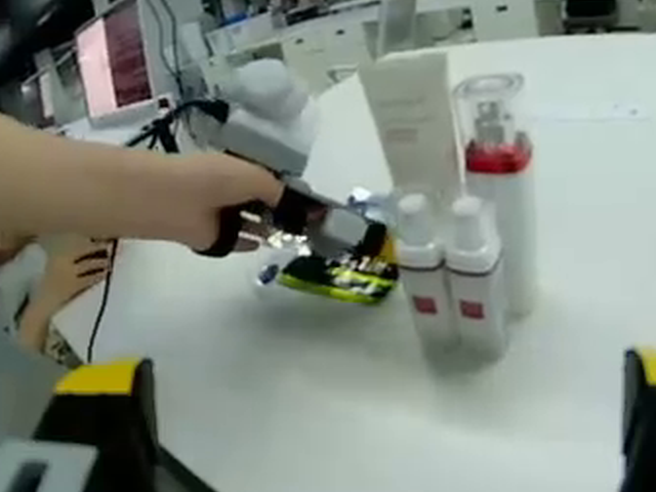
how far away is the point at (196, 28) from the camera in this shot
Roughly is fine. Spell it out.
Three thousand five hundred fifty-nine millimetres.
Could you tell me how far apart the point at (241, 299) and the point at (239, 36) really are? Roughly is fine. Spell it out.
Three thousand six hundred seventy-eight millimetres.
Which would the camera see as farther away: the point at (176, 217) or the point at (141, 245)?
The point at (141, 245).
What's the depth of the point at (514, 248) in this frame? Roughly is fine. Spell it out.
Two hundred thirty-seven millimetres.
